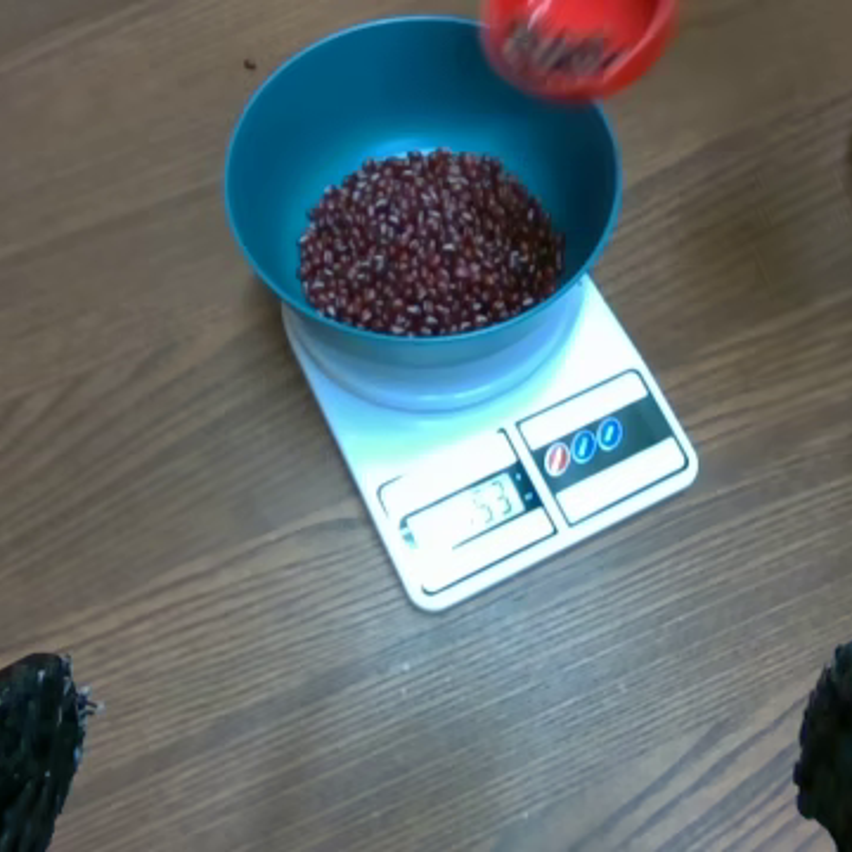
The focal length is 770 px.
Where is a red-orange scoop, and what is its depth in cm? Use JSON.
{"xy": [576, 39], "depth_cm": 25.6}
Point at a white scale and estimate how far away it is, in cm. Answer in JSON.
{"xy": [500, 486], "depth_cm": 36.1}
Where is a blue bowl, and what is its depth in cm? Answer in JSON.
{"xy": [263, 157], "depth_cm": 34.6}
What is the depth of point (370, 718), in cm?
34.1
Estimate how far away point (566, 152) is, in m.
0.364
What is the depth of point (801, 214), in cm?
44.0
